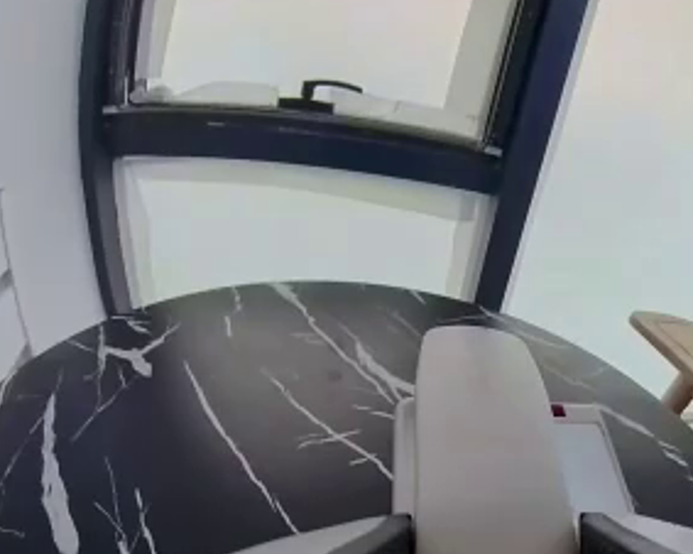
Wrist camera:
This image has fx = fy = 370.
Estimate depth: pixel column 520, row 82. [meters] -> 0.66 meters
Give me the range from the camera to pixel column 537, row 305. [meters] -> 0.93 meters
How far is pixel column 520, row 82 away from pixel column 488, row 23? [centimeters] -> 16 centimeters
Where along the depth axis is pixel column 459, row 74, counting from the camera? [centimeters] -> 75 centimeters
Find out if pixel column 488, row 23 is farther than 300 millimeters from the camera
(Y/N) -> Y
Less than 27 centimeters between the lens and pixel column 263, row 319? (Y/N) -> N
